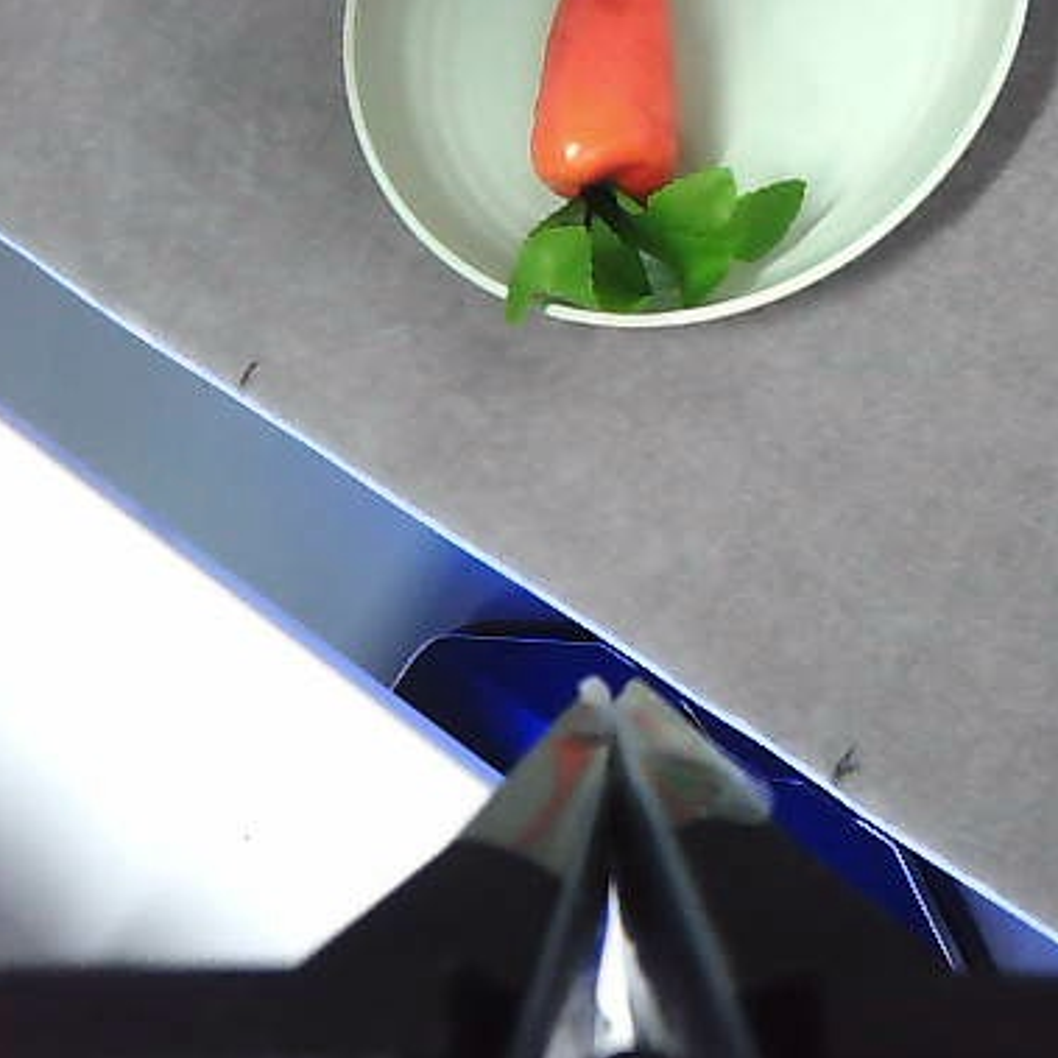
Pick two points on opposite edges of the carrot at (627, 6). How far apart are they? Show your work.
True span ≈ 3.2 cm
Opposite edges: (559, 6), (671, 6)
Span in pixels = 671 - 559 = 112 px
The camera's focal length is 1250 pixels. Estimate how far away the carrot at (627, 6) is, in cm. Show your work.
Depth = focal length · true span / span in pixels = 1250 · 3.2 / 112 = 35.7 cm
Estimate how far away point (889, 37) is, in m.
0.363
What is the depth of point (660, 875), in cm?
9.7
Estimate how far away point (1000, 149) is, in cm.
35.2
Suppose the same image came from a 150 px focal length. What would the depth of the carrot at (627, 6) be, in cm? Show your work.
Depth = focal length · true span / span in pixels = 150 · 3.2 / 112 = 4.3 cm
